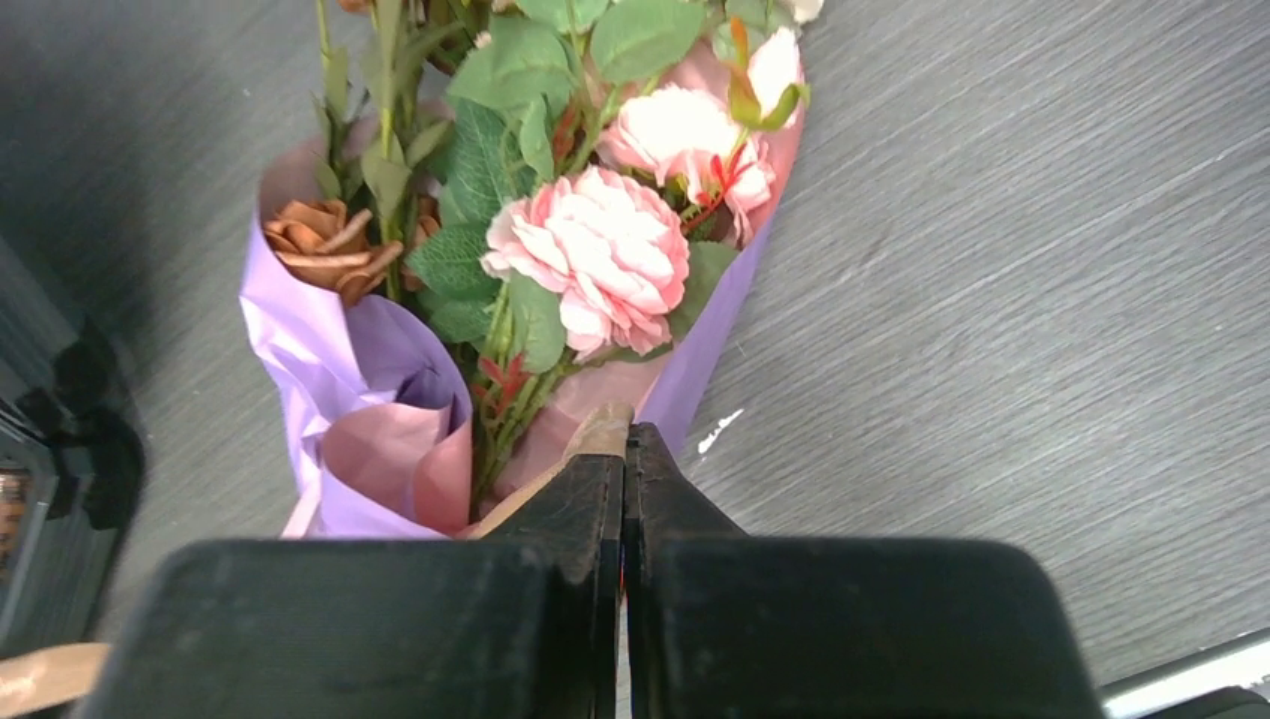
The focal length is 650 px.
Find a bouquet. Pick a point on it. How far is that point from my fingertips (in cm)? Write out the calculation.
Where the fingertips would meet: pixel (625, 435), depth: about 14.9 cm
Bouquet: pixel (509, 231), depth: about 22.8 cm
Ahead = object depth - fingertip depth = 22.8 - 14.9 = 7.9 cm
Right of the fingertips: about -4.2 cm
Down from the fingertips: about -6.3 cm
Total distance = sqrt(ahead^2 + right^2 + down^2) = sqrt(7.9^2 + (-4.2)^2 + (-6.3)^2) = 10.9 cm
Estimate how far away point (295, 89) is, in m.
0.341
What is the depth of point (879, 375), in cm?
26.4
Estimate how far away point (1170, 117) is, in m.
0.235
